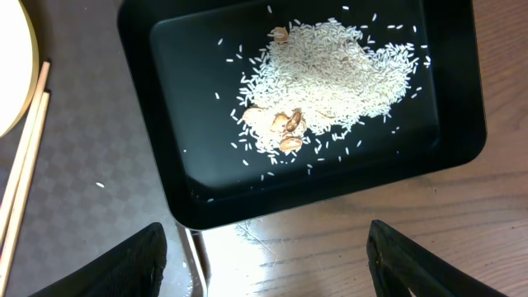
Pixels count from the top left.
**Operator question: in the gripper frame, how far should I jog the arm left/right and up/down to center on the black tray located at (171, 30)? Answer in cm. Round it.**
8 left, then 7 up

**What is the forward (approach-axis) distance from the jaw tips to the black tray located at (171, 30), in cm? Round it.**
18

